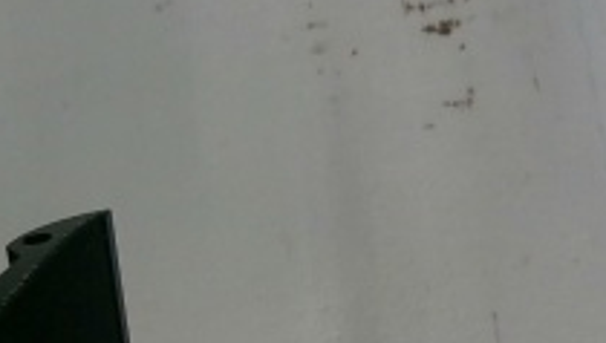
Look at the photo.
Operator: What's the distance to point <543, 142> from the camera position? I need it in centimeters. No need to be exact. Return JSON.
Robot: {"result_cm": 27}
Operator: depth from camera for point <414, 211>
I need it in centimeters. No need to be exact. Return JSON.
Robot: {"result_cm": 26}
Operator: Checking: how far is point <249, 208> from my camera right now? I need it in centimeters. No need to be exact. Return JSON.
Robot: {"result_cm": 27}
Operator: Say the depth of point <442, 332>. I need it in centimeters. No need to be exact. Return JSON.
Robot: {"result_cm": 26}
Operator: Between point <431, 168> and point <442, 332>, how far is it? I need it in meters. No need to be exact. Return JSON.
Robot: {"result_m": 0.07}
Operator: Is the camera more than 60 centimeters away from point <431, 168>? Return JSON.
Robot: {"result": false}
